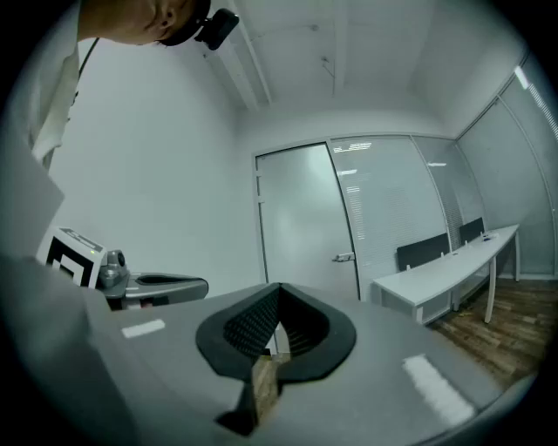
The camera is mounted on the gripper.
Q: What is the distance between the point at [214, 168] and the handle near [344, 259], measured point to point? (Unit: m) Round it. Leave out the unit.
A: 1.4
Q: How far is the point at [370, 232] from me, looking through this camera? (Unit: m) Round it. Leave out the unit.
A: 1.1
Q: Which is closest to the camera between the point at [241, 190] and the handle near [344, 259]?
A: handle near [344, 259]
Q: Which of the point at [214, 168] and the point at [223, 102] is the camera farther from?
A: point at [223, 102]
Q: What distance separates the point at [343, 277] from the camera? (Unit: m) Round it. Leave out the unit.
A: 1.1
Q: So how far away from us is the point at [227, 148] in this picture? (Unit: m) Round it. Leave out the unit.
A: 1.4
